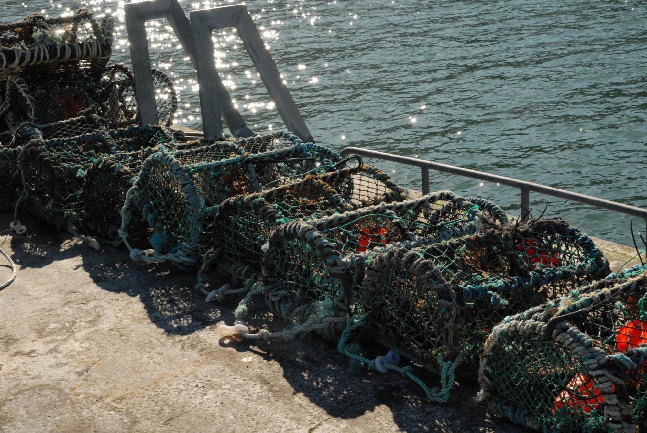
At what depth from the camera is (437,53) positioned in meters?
18.8

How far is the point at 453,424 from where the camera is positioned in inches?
138

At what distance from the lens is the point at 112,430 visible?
145 inches

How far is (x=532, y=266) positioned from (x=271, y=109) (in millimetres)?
13003

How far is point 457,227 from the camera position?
4371 millimetres

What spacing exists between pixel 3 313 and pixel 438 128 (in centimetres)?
1057

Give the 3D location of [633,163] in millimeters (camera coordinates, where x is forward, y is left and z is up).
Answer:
(11922, -4904, 838)

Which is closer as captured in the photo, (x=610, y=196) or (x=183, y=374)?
(x=183, y=374)

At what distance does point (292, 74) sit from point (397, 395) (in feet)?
50.6

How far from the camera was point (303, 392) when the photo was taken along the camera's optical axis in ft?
12.7

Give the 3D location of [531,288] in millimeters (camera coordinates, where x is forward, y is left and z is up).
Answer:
(3865, -1065, -368)

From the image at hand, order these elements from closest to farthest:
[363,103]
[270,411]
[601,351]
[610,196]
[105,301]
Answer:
[601,351], [270,411], [105,301], [610,196], [363,103]

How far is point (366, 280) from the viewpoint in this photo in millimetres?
4008

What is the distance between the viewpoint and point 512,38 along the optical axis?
19.2 meters

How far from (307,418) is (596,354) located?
4.63ft

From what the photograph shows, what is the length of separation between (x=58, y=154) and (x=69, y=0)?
28146 millimetres

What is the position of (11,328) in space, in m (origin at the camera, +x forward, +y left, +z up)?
(4.79, 1.98, -0.71)

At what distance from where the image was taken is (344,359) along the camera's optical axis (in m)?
4.17

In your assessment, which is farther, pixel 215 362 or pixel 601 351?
pixel 215 362

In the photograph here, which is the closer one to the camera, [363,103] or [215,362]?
[215,362]

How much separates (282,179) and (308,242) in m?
1.25

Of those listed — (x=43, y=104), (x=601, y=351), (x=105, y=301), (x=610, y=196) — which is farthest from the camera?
(x=610, y=196)

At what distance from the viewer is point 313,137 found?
14328mm
